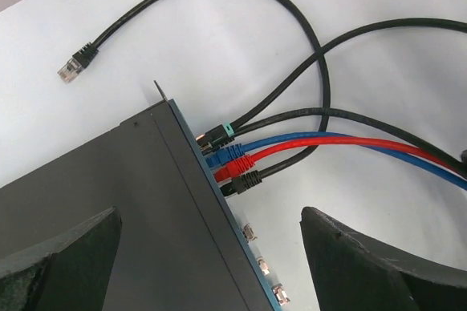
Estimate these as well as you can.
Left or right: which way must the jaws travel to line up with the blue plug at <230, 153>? right
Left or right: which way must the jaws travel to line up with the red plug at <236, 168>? right
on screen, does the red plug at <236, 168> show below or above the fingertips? above
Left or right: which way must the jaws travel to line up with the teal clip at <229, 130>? right
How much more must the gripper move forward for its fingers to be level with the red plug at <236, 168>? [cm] 8.3 cm
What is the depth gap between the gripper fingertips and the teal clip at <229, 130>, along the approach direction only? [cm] 10.6 cm
